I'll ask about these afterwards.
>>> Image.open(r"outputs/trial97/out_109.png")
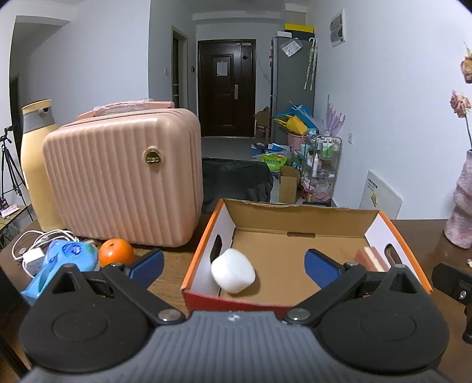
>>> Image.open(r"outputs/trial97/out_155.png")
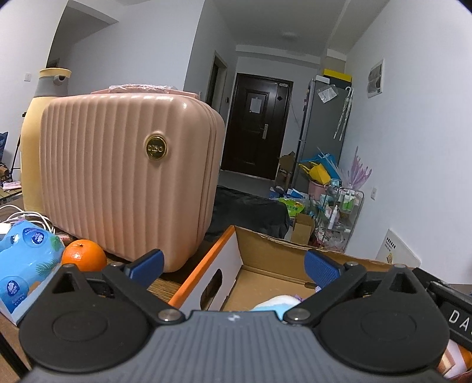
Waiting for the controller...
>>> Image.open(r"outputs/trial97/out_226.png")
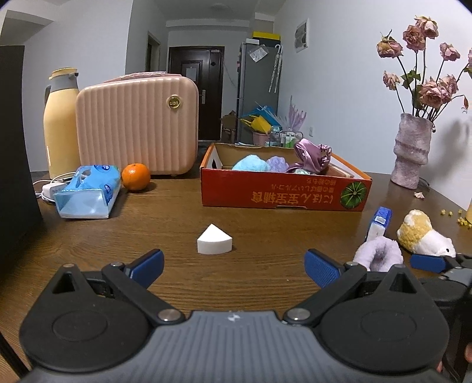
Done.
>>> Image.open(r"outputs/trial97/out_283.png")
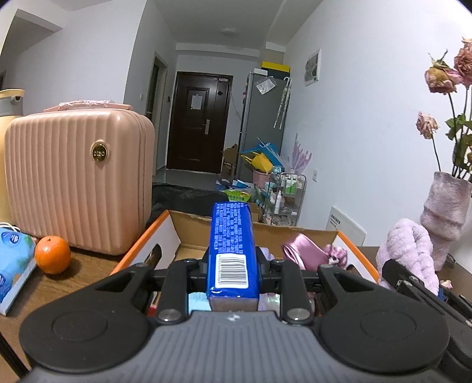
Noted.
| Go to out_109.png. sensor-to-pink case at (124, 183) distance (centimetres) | 31.8 |
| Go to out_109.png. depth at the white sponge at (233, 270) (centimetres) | 28.7 |
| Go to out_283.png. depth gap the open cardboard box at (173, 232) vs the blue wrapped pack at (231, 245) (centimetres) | 26.5 |
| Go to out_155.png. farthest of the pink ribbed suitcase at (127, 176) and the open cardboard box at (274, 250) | open cardboard box |
